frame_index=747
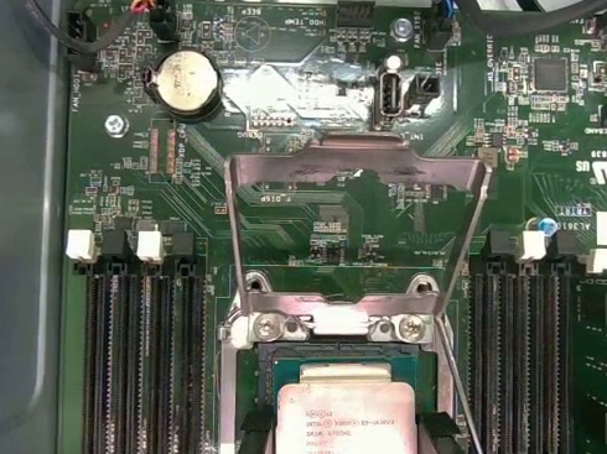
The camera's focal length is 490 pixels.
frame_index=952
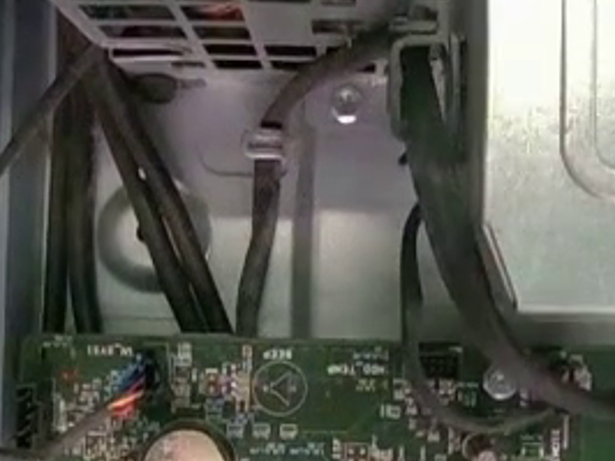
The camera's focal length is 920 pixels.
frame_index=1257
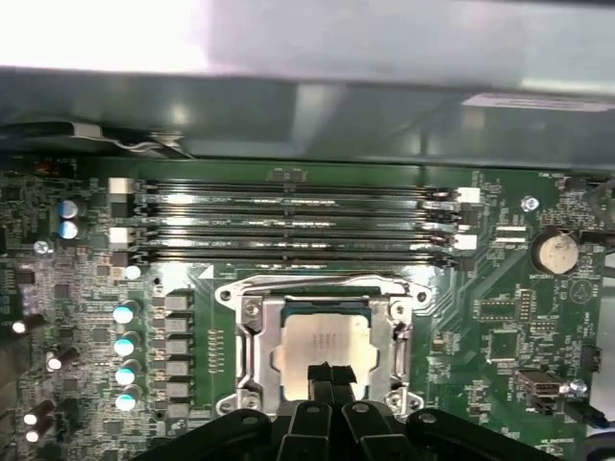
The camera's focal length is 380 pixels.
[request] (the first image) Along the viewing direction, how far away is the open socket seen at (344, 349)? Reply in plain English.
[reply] Maybe 15.7cm.
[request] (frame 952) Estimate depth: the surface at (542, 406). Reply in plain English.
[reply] Around 21.0cm.
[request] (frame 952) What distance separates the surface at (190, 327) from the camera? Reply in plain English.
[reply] I'd say 22.3cm.
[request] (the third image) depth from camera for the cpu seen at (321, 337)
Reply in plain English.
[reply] It's roughly 17.9cm from the lens.
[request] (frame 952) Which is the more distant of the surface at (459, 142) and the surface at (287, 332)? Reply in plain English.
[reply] I think the surface at (287, 332).
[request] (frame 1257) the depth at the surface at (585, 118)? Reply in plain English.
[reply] Estimated at 8.9cm.
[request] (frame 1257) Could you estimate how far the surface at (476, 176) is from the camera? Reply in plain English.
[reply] The depth is 18.5cm.
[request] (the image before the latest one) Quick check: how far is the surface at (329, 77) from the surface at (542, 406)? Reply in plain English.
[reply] About 9.1cm.
